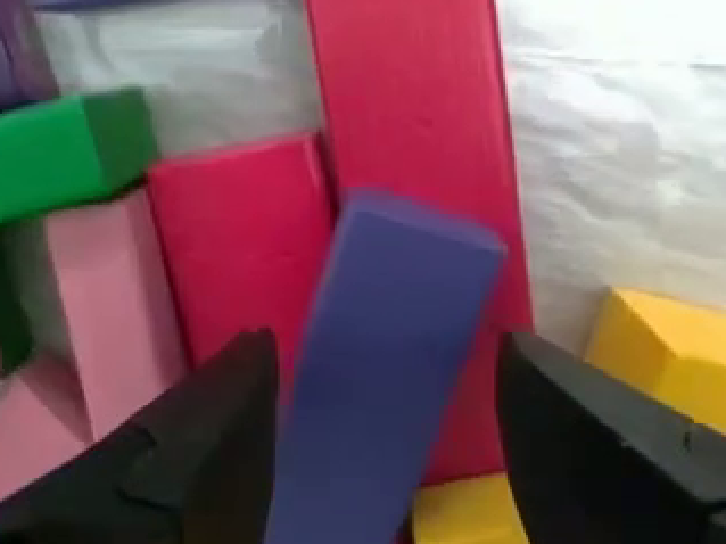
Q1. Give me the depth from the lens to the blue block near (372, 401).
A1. 12.3 centimetres

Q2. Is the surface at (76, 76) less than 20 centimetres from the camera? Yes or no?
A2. Yes

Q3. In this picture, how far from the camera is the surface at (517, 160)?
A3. 13.6 centimetres

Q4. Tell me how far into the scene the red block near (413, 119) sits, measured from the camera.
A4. 12.0 centimetres

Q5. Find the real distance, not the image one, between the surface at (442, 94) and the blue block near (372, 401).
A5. 5.2 centimetres

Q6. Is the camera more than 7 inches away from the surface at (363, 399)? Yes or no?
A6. No

